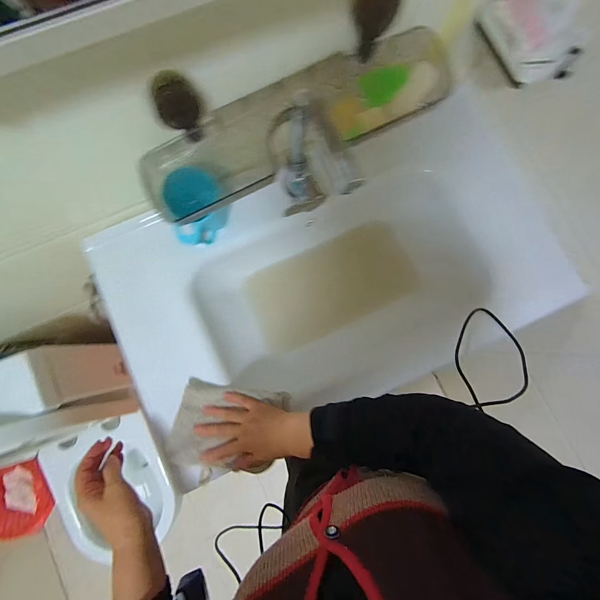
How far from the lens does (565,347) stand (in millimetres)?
682

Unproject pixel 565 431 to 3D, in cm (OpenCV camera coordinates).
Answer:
(65.6, 32.7, 74.1)

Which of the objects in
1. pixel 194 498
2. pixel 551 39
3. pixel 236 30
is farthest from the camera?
pixel 194 498

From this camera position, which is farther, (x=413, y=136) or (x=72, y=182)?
(x=72, y=182)

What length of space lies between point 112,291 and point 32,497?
1.202m

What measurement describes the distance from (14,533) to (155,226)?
1321mm

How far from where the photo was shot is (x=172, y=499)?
95.6cm

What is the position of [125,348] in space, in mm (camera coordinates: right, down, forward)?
(-303, 85, 512)

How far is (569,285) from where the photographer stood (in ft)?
1.839

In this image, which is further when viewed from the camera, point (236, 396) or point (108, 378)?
point (108, 378)

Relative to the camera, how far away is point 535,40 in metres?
0.431

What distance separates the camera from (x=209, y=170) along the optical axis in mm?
492

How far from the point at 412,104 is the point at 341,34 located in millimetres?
132

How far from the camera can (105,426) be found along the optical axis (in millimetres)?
910

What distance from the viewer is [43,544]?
3.846 ft

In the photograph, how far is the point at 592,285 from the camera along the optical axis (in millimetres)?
568

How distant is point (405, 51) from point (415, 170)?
0.239m

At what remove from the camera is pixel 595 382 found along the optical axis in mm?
649

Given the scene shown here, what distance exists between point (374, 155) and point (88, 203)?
1047mm

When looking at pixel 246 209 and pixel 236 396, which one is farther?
pixel 246 209

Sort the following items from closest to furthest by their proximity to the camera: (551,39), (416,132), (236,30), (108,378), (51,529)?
(236,30) → (551,39) → (416,132) → (108,378) → (51,529)

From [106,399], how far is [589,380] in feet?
3.792

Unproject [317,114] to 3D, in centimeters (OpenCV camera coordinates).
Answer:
(2.5, -26.9, 43.9)
